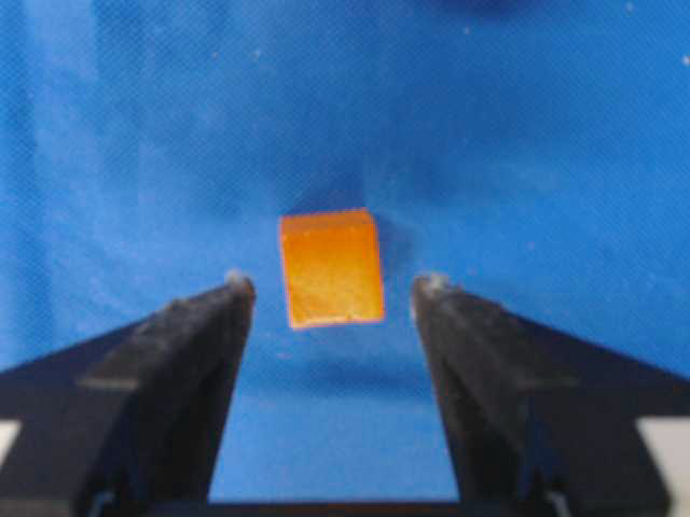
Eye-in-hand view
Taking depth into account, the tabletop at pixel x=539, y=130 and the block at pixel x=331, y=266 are 2.9 inches apart.
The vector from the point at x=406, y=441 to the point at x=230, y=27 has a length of 5.2 inches.
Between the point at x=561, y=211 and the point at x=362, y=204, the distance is 2.3 inches.
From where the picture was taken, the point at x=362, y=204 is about 7.9 inches away.
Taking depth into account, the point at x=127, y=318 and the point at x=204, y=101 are 2.6 inches apart.
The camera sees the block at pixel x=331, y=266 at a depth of 7.1 inches.
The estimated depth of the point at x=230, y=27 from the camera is 7.4 inches.
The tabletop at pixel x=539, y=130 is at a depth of 7.8 inches.
